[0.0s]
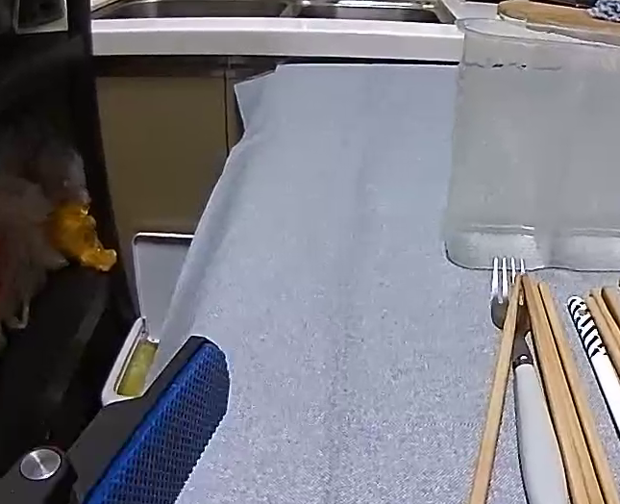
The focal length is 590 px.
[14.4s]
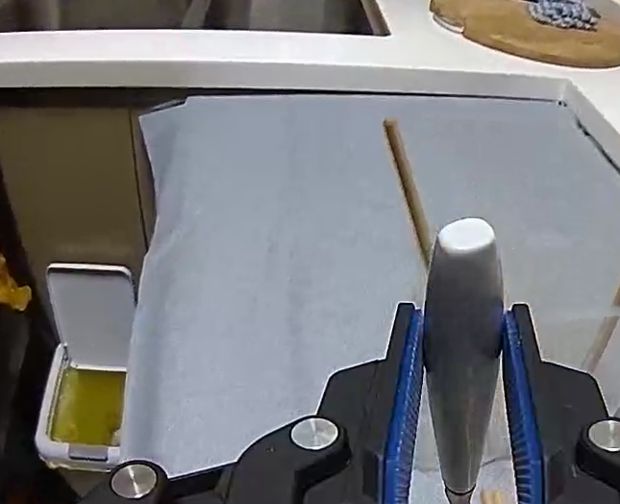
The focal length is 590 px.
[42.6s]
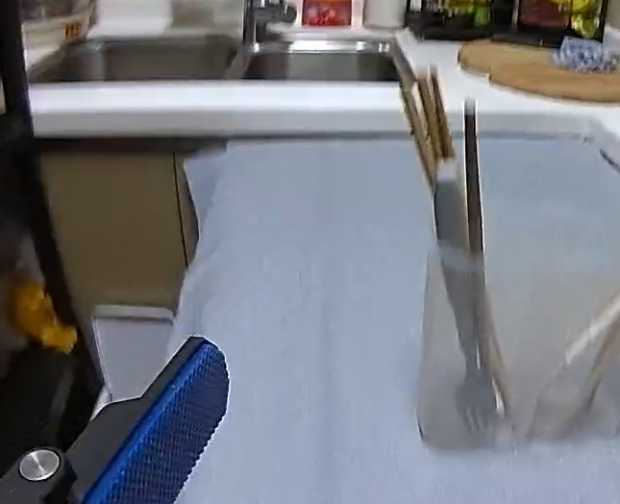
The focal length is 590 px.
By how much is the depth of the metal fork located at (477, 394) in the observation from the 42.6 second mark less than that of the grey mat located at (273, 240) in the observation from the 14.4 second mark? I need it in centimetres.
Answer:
18.2
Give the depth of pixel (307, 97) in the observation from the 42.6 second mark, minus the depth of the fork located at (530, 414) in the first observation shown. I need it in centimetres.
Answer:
54.1
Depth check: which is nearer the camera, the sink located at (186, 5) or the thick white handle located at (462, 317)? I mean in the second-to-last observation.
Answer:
thick white handle
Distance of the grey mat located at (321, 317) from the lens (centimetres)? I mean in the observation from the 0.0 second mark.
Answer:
33.5
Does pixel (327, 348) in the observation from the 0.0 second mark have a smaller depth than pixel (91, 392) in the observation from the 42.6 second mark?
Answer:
yes
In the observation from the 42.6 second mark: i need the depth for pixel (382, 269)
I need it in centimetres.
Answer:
53.0
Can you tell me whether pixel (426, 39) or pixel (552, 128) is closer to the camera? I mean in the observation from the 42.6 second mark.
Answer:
pixel (552, 128)
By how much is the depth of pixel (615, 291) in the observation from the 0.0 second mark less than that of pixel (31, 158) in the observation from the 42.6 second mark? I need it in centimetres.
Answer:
43.1
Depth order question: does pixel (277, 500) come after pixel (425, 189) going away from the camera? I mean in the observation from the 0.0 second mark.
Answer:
no
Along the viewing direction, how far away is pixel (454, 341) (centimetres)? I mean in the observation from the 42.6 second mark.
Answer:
31.6
